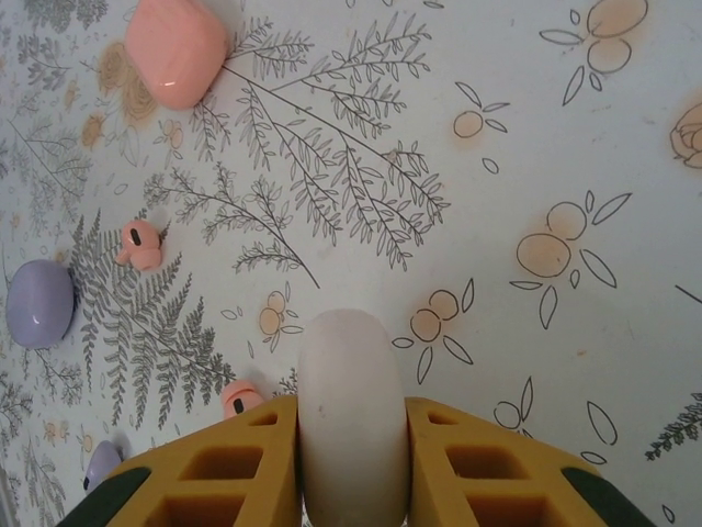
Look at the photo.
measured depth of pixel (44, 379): 25 centimetres
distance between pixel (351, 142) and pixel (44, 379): 24 centimetres
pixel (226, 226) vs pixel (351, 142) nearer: Pixel (351, 142)
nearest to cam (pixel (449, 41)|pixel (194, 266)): Pixel (449, 41)
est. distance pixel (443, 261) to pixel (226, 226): 10 centimetres
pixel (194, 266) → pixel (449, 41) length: 13 centimetres
